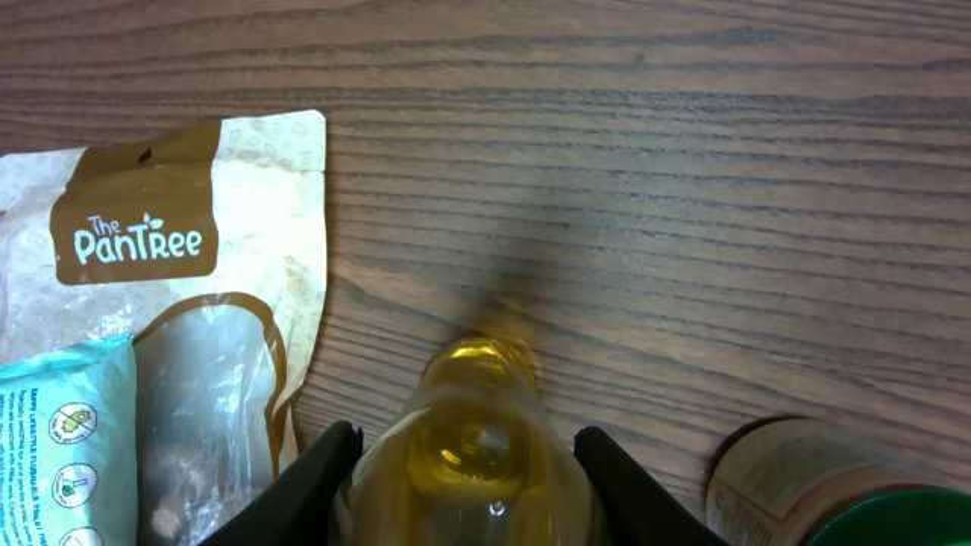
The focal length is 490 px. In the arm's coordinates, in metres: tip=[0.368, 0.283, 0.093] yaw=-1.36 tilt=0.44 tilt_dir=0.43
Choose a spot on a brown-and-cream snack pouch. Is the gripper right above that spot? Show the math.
Brown-and-cream snack pouch: at (163, 240)
Going straight down, the gripper lands at: (507, 363)
Error right in the picture ≈ -0.136 m
Error up in the picture ≈ 0.046 m
Picture right, in the arm's axes = (cos(yaw), sin(yaw)) = (cos(-1.36), sin(-1.36)) = (0.209, -0.978)
Picture up, in the arm's axes = (-sin(yaw), cos(yaw)) = (0.978, 0.209)
Move = error right × picture right + error up × picture up = -0.136 × (0.209, -0.978) + 0.046 × (0.978, 0.209) = (0.017, 0.143) m
Goal = tip + move = (0.368, 0.283) + (0.017, 0.143) = (0.385, 0.426) m
Length of the move = √(0.017² + 0.143²) = 0.144 m
Lined up (within 0.02 m)? 0.144 ≥ 0.02, so no
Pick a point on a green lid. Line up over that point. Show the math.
Green lid: at (912, 516)
Going straight down, the gripper lands at: (507, 363)
Error right in the picture ≈ 0.094 m
Error up in the picture ≈ -0.019 m
Picture right, in the arm's axes = (cos(yaw), sin(yaw)) = (cos(-1.36), sin(-1.36)) = (0.209, -0.978)
Picture up, in the arm's axes = (-sin(yaw), cos(yaw)) = (0.978, 0.209)
Move = error right × picture right + error up × picture up = 0.094 × (0.209, -0.978) + (-0.019) × (0.978, 0.209) = (0.001, -0.096) m
Goal = tip + move = (0.368, 0.283) + (0.001, -0.096) = (0.369, 0.187) m
Length of the move = √(0.001² + (-0.096)²) = 0.096 m
Already lined up (within 0.02 m)? 0.096 ≥ 0.02, so no
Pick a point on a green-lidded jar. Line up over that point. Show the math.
Green-lidded jar: at (810, 486)
Going straight down, the gripper lands at: (507, 363)
Error right in the picture ≈ 0.085 m
Error up in the picture ≈ -0.022 m
Picture right, in the arm's axes = (cos(yaw), sin(yaw)) = (cos(-1.36), sin(-1.36)) = (0.209, -0.978)
Picture up, in the arm's axes = (-sin(yaw), cos(yaw)) = (0.978, 0.209)
Move = error right × picture right + error up × picture up = 0.085 × (0.209, -0.978) + (-0.022) × (0.978, 0.209) = (-0.004, -0.088) m
Goal = tip + move = (0.368, 0.283) + (-0.004, -0.088) = (0.364, 0.195) m
Length of the move = √((-0.004)² + (-0.088)²) = 0.088 m
Already lined up (within 0.02 m)? 0.088 ≥ 0.02, so no
